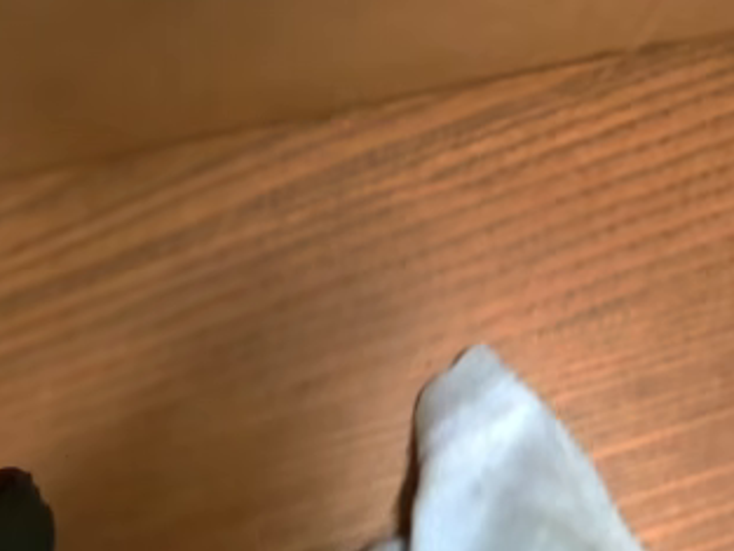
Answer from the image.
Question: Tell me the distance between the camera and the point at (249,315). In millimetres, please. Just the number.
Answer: 218

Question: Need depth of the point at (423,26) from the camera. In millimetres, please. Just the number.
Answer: 196

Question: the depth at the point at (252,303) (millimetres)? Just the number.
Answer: 219

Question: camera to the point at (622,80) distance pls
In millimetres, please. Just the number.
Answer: 240

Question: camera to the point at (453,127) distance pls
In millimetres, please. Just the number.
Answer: 235

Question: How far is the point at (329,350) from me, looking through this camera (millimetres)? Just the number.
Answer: 215

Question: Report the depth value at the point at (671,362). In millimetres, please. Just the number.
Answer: 214

